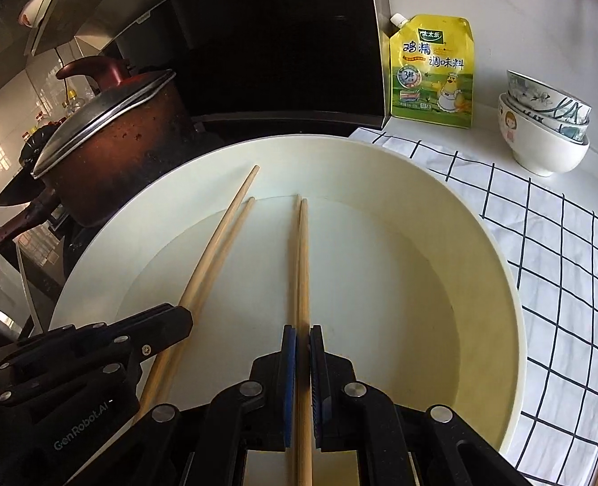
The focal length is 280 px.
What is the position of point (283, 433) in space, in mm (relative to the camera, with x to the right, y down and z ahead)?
(-4, 50, 60)

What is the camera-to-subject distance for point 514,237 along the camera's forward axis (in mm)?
195

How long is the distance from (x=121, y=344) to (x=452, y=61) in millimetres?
451

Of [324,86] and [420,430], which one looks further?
[324,86]

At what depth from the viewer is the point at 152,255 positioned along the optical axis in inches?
8.99

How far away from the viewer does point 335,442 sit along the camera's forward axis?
0.196 ft

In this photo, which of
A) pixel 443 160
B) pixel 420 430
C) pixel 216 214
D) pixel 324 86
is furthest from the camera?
pixel 324 86

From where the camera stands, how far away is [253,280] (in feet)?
0.621

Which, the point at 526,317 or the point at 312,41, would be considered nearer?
the point at 526,317

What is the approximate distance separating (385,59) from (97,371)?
41.9cm

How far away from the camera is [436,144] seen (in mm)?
307

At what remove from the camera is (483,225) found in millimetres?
115

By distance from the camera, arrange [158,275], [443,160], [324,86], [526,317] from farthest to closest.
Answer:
[324,86]
[443,160]
[158,275]
[526,317]

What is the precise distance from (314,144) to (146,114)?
0.149m

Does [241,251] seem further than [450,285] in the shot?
Yes

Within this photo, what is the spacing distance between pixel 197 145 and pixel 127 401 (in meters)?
0.262

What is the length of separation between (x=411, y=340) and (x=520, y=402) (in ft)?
0.266

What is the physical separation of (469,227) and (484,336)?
56mm

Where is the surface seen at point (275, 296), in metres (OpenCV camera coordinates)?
(-0.015, 0.035, 0.178)

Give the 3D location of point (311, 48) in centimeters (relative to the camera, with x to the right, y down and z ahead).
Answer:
(1.6, -27.4, 31.6)

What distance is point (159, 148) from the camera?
8.67 inches

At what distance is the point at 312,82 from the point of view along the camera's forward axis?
361mm

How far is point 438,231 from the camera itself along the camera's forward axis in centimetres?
15.3
